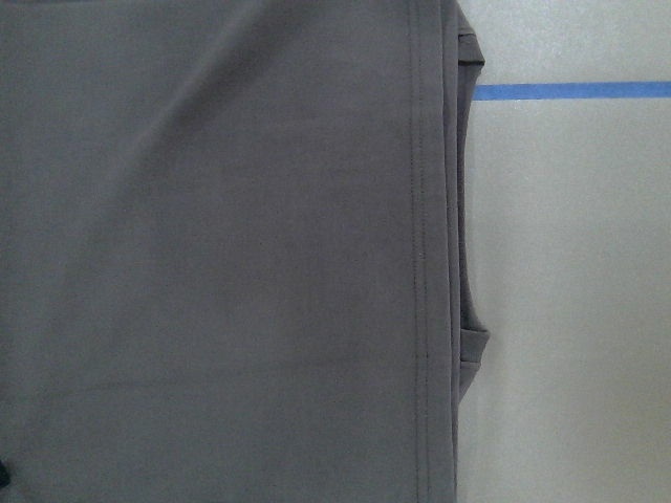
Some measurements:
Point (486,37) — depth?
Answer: ~30.7 centimetres
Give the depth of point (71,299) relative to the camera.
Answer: ~32.5 centimetres
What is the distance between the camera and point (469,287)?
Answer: ~29.4 centimetres
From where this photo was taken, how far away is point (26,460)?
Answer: ~31.9 centimetres
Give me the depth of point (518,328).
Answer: ~28.8 centimetres
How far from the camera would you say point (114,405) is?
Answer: ~31.5 centimetres
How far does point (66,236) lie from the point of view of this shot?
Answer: ~32.8 centimetres
